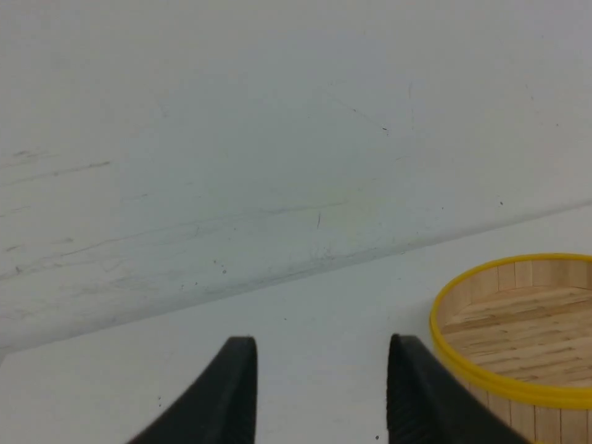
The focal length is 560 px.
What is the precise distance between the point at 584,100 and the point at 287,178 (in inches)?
16.10

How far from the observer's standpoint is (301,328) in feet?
2.23

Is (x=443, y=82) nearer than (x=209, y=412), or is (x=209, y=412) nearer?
(x=209, y=412)

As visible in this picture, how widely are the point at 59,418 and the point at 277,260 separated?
0.32 m

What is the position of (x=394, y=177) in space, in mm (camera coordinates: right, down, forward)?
(132, -60, 742)

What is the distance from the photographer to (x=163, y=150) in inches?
26.54

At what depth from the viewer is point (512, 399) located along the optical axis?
16.89 inches

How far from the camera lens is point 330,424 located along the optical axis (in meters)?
0.52

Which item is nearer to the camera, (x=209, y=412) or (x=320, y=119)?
(x=209, y=412)

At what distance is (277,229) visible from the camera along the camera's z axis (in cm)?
74.4

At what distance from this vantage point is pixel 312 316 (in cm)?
70.2

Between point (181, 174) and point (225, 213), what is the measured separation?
75 millimetres

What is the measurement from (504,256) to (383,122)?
0.792ft

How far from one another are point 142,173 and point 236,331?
228 mm

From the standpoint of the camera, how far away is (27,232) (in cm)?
68.3

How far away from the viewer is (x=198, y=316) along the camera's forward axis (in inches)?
29.90

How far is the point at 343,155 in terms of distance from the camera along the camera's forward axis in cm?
71.8

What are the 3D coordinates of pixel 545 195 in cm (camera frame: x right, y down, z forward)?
(35.5, -3.7, 79.3)

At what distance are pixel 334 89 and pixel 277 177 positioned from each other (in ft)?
0.43

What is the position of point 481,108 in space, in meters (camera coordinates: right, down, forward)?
(0.240, -0.147, 0.724)

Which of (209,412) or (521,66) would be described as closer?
(209,412)
